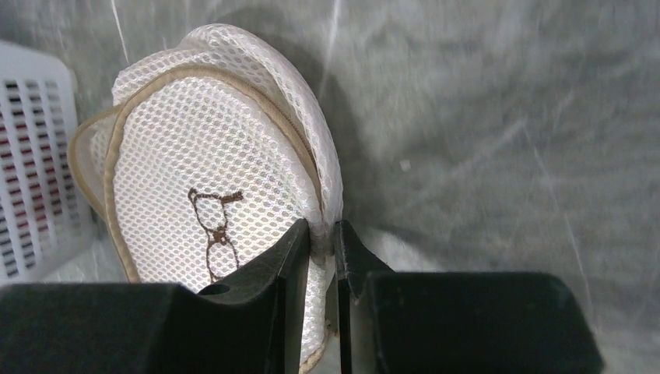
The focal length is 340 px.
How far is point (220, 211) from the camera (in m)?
0.16
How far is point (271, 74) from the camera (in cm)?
14.6
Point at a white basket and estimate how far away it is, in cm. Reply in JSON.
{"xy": [31, 156], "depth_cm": 27.6}
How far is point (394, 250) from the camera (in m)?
0.15
